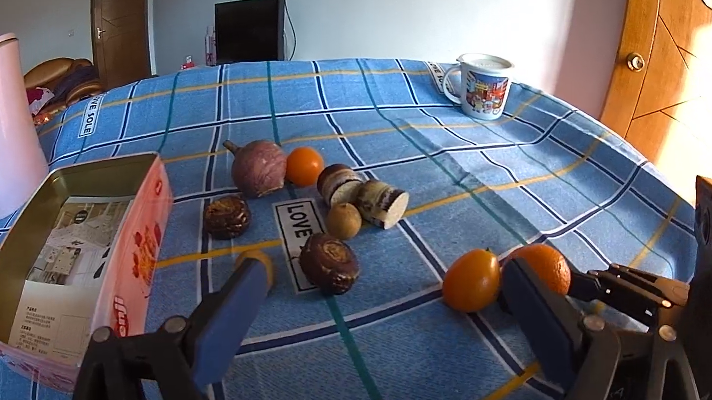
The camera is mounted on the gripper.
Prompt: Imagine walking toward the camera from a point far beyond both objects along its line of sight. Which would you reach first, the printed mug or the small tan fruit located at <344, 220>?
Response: the printed mug

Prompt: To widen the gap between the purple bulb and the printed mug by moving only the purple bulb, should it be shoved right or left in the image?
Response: left

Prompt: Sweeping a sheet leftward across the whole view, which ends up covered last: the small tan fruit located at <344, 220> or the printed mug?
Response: the small tan fruit

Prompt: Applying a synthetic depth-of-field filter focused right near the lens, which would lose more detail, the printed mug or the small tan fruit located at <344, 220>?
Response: the printed mug

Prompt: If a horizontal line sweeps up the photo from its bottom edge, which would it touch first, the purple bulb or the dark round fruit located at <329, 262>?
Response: the dark round fruit

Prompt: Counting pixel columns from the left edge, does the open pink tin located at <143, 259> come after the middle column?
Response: no

